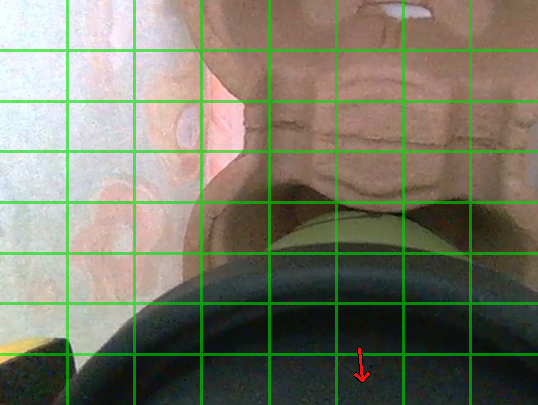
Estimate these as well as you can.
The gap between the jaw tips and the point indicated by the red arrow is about four centimetres.
